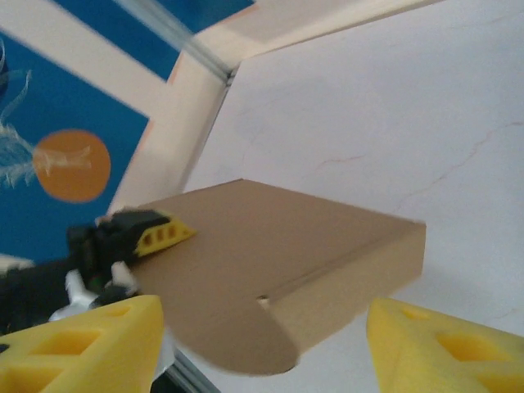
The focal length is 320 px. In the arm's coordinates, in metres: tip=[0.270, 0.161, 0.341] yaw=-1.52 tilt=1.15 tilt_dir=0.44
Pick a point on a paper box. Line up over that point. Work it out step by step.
Paper box: pixel (286, 246)
Spot straight below the gripper: (484, 365)
Error right in the image ≈ -0.073 m
Error up in the image ≈ 0.075 m
Image right, in the arm's axes = (cos(yaw), sin(yaw)) = (cos(-1.52), sin(-1.52)) = (0.051, -0.999)
Image up, in the arm's axes = (-sin(yaw), cos(yaw)) = (0.999, 0.051)
Move = error right * image right + error up * image up = -0.073 * (0.051, -0.999) + 0.075 * (0.999, 0.051) = (0.071, 0.077) m
Goal = tip + move = (0.270, 0.161) + (0.071, 0.077) = (0.341, 0.238) m
Distance to move = sqrt(0.071^2 + 0.077^2) = 0.105 m
Lined up before moving (within 0.02 m)? 0.105 >= 0.02, so no
